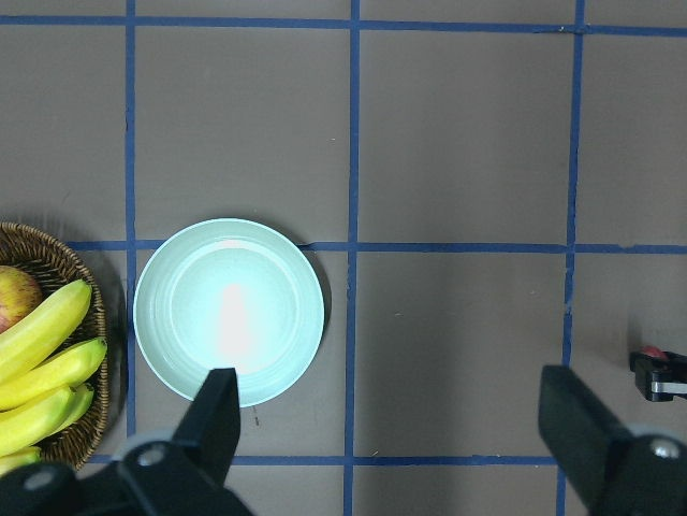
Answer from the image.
Straight-line distance, gripper fingertips to the plate near (228, 296)? Report lengths in cm. Roughly is fine. Answer in JSON.
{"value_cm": 40}
